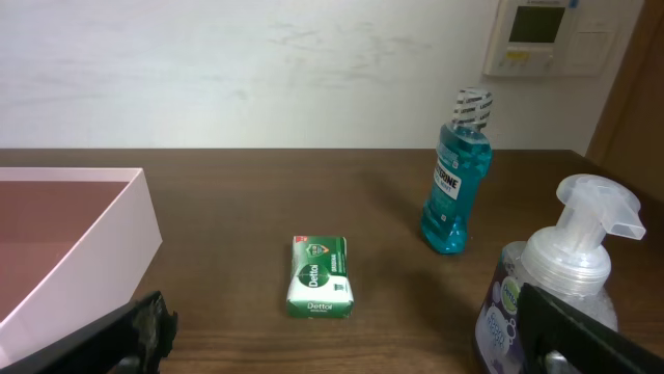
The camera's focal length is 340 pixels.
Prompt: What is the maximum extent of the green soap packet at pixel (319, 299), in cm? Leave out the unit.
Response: 7.9

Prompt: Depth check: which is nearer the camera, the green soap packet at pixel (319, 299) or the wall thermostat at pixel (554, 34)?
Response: green soap packet

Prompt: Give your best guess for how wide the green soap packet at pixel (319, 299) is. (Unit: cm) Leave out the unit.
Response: 4.9

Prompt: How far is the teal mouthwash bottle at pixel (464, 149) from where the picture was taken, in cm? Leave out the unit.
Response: 32.8

